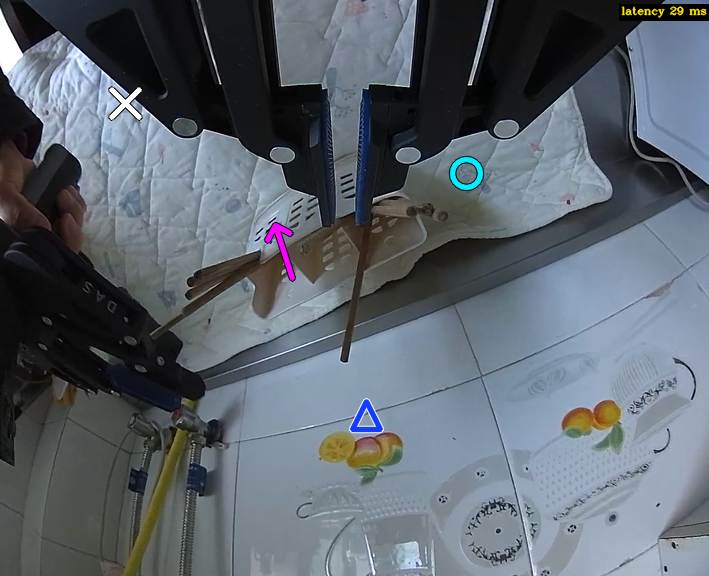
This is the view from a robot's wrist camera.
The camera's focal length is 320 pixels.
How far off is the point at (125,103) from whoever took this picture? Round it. The point at (125,103) sits about 27 centimetres away.
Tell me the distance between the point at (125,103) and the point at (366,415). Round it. My estimate is 49 centimetres.
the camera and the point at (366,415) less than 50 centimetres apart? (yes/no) yes
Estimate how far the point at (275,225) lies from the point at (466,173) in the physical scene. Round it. Somewhere around 26 centimetres.
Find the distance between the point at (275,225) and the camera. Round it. About 34 centimetres.
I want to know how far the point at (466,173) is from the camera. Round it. I'd say 39 centimetres.
